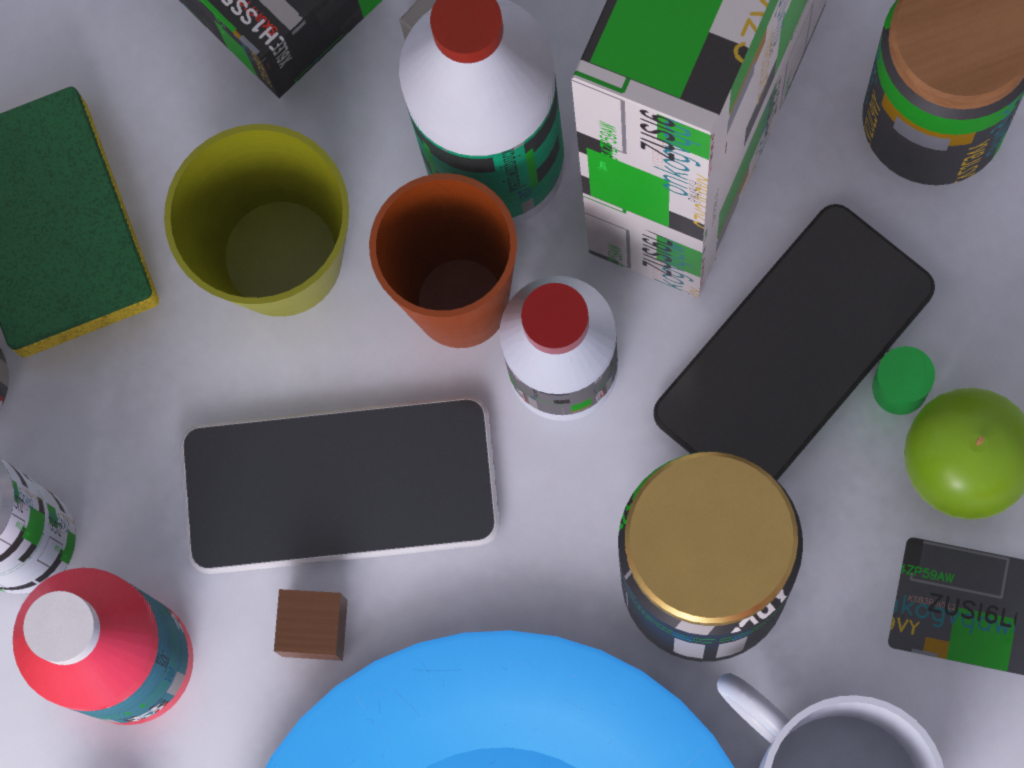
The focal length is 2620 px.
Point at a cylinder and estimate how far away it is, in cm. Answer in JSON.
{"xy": [903, 380], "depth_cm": 123.0}
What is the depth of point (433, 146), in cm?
117.7
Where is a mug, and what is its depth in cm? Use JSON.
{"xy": [833, 731], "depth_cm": 122.8}
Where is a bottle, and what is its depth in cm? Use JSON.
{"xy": [560, 347], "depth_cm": 116.0}
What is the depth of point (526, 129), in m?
1.153
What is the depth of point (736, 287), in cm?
127.7
